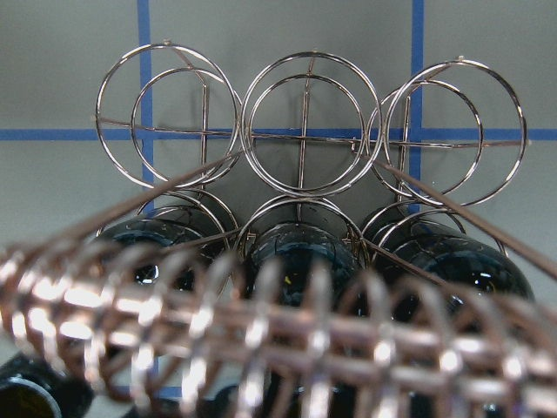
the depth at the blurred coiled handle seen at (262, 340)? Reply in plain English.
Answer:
The camera's distance to the blurred coiled handle seen at (262, 340) comes out to 109 millimeters.
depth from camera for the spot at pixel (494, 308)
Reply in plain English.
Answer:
From the viewpoint of this photo, the spot at pixel (494, 308) is 154 millimeters away.
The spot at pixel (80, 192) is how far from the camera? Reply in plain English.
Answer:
The spot at pixel (80, 192) lies at roughly 361 millimeters from the camera.
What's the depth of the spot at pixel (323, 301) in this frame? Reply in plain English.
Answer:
The spot at pixel (323, 301) appears at a camera distance of 179 millimeters.
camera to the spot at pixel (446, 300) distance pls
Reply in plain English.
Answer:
From the viewpoint of this photo, the spot at pixel (446, 300) is 188 millimeters away.
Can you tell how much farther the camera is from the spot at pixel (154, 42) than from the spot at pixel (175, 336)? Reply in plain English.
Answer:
The range offset of the spot at pixel (154, 42) beyond the spot at pixel (175, 336) is 236 millimeters.
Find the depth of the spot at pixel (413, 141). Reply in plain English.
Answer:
The range from the camera to the spot at pixel (413, 141) is 352 millimeters.
